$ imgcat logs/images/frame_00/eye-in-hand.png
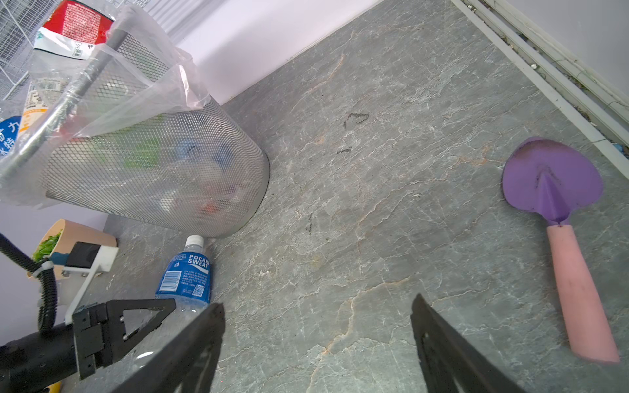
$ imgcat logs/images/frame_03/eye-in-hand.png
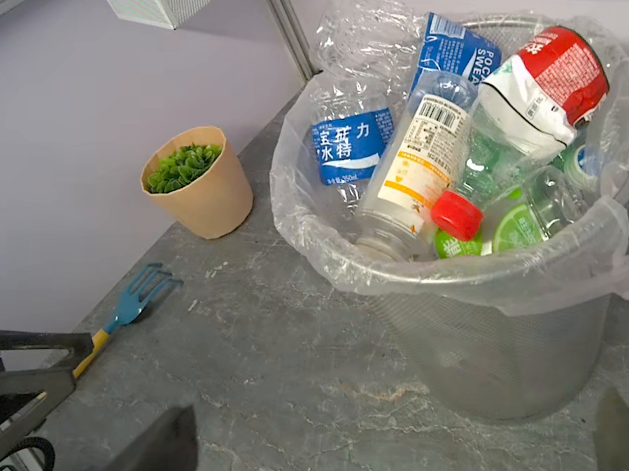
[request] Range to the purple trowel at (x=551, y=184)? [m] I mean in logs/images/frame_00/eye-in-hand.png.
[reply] 0.223
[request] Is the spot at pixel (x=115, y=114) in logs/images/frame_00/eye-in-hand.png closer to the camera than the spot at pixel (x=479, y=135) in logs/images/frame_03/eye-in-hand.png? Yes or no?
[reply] Yes
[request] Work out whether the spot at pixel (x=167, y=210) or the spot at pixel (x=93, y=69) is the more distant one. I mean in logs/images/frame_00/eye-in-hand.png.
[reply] spot at pixel (x=167, y=210)
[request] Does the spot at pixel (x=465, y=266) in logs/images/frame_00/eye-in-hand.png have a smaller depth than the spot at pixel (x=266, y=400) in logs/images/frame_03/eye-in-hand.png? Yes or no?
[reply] Yes
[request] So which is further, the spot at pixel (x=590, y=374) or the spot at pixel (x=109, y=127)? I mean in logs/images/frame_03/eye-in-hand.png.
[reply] spot at pixel (x=109, y=127)
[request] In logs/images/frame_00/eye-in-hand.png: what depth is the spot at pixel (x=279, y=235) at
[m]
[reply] 0.382
